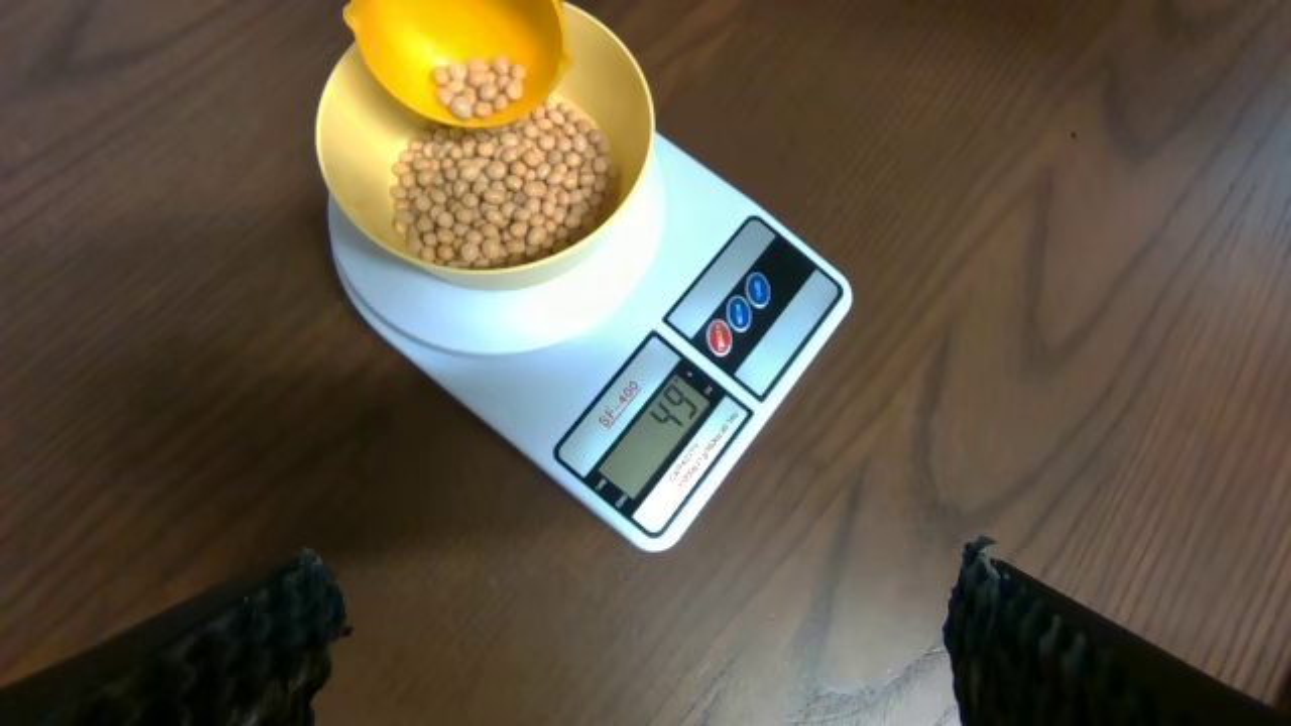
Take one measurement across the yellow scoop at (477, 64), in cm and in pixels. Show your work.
True size ≈ 7.1 cm
Opposite edges: (368, 64), (567, 64)
Size in pixels = 567 - 368 = 199 px
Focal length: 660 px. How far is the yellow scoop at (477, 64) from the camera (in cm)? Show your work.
Depth = focal length * true size / size in pixels = 660 * 7.1 / 199 = 23.5 cm
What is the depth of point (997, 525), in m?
0.286
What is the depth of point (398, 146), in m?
0.268
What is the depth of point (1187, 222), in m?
0.337
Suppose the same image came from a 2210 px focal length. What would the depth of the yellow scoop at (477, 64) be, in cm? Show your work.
Depth = focal length * true size / size in pixels = 2210 * 7.1 / 199 = 78.8 cm
